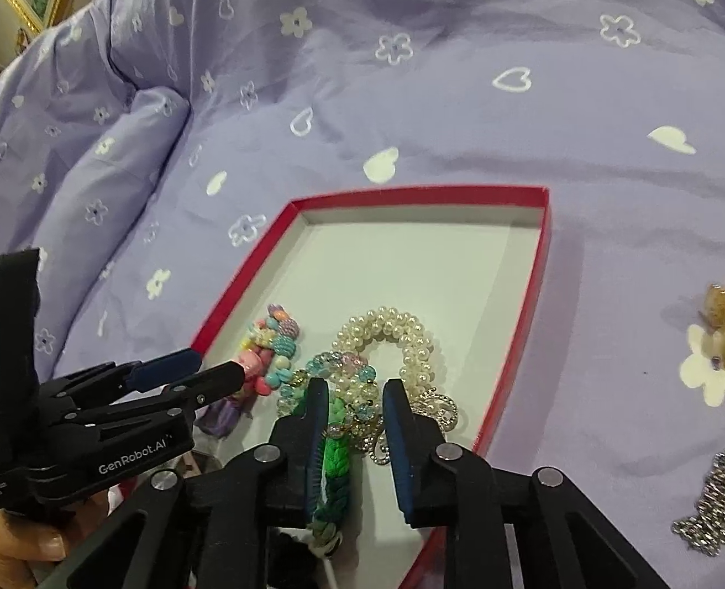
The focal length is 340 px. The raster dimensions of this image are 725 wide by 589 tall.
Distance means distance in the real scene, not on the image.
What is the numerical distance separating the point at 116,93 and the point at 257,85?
0.507 meters

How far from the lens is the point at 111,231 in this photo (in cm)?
47.8

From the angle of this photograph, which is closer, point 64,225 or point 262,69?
point 262,69

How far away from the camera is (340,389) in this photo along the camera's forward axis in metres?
0.164

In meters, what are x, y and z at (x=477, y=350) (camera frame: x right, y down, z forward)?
(0.056, 0.027, 0.157)

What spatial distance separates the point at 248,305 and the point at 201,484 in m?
0.203

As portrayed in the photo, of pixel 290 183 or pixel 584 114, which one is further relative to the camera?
pixel 290 183

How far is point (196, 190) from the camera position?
42.9 centimetres

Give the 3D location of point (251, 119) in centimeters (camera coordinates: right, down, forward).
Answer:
(-15.7, -25.1, 42.2)

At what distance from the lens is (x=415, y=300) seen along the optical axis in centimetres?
19.2

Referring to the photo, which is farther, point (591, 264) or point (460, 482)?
point (591, 264)

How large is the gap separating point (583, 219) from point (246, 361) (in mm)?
227

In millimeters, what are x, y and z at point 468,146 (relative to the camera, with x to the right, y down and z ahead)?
(82, -113, 234)

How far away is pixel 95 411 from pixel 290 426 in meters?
0.107

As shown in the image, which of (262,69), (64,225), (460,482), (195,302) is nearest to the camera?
(460,482)

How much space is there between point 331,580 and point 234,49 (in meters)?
0.595

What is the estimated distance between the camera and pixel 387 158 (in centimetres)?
28.5

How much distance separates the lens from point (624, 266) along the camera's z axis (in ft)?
0.453

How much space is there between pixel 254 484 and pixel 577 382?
0.436ft

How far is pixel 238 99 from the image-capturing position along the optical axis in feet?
1.429

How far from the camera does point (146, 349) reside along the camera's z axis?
0.968ft

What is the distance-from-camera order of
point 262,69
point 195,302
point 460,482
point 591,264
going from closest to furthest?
point 460,482 < point 591,264 < point 195,302 < point 262,69

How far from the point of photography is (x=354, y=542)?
0.124m
